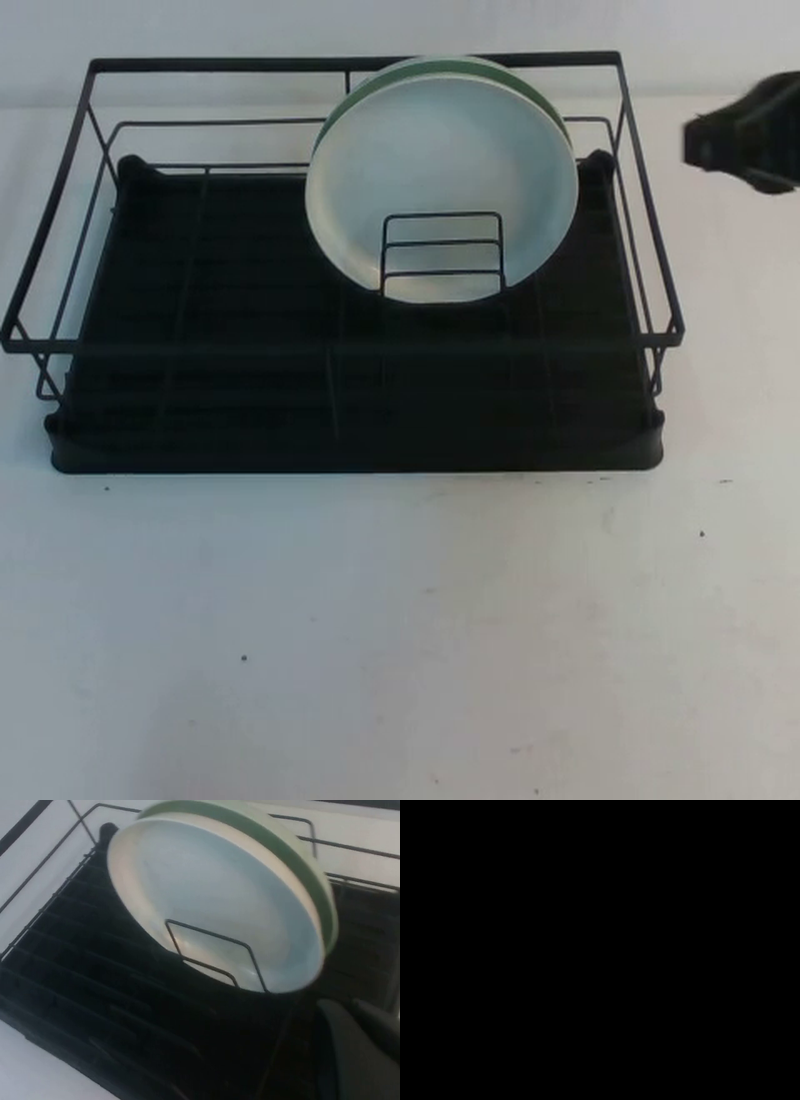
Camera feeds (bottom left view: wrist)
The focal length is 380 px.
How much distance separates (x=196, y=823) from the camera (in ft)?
0.830

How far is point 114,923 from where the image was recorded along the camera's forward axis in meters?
0.467

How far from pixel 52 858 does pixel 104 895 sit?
11.2 centimetres

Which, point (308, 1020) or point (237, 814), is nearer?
point (237, 814)

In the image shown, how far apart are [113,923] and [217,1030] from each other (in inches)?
7.76

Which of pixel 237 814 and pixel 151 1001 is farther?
pixel 151 1001

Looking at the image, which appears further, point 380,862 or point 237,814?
point 380,862

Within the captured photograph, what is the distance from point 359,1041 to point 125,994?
1.123 ft

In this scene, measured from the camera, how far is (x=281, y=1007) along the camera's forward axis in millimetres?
355

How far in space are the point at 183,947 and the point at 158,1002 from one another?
2.51 inches

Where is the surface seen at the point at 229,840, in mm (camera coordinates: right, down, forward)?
(22, -73, 243)

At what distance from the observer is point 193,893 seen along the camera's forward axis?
32.0 cm

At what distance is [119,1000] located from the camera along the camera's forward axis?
40.6cm

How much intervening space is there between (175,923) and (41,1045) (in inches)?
8.02

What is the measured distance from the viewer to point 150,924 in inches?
14.92

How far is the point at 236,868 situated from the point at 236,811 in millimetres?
39

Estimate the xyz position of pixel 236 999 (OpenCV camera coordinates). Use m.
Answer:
(0.041, 0.045, 0.373)

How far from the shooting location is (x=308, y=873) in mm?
253

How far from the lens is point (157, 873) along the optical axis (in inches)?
12.77

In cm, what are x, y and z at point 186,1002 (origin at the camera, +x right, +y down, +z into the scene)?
(-0.9, 5.0, 38.5)

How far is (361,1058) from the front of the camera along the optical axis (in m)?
0.079
